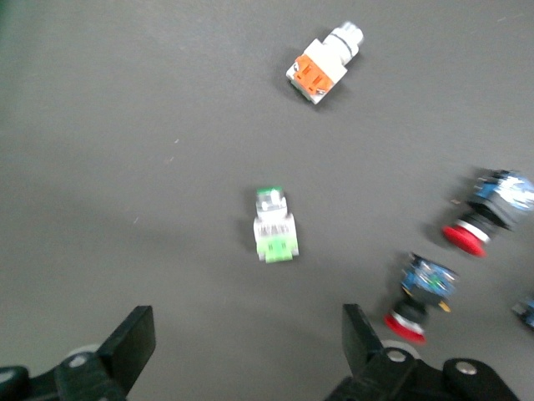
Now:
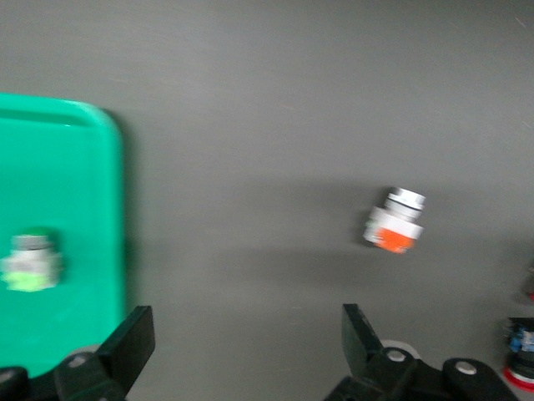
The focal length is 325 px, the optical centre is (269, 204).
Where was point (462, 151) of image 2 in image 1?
[425, 20]
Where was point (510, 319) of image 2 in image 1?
[412, 254]
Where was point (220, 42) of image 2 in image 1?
out of view
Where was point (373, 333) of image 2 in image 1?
on the gripper
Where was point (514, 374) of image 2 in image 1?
[396, 316]
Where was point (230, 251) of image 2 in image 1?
[123, 34]
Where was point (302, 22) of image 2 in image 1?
out of view
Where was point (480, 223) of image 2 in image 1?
[418, 119]
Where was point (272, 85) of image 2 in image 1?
out of view
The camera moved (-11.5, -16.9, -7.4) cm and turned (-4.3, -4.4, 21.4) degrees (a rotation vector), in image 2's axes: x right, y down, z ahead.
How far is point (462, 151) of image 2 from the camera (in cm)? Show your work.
Same point in image 1: (425, 20)
Lens distortion: small
With the camera's turn undone = (425, 20) rotated by (4.3, 4.4, -21.4) degrees = (375, -74)
Shift in y = -74 - 151 = -225 px
Pixels from centre = -74 - 204 = -278 px
Depth = (focal length · move down - pixels from centre · move ahead) / shift = (325 · (-16.9) - (-278) · (-7.4)) / (-225) = (-5492.5 - 2057.2) / (-225) = -7549.7 / (-225) = 33.6 cm
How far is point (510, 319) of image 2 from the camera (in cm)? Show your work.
Same point in image 1: (412, 254)
Lens distortion: small
With the camera's turn undone = (412, 254) rotated by (4.3, 4.4, -21.4) degrees = (446, 169)
Shift in y = 169 - 319 = -150 px
Pixels from centre = 169 - 204 = -35 px
Depth = (focal length · move down - pixels from centre · move ahead) / shift = (325 · (-16.9) - (-35) · (-7.4)) / (-150) = (-5492.5 - 259) / (-150) = -5751.5 / (-150) = 38.3 cm
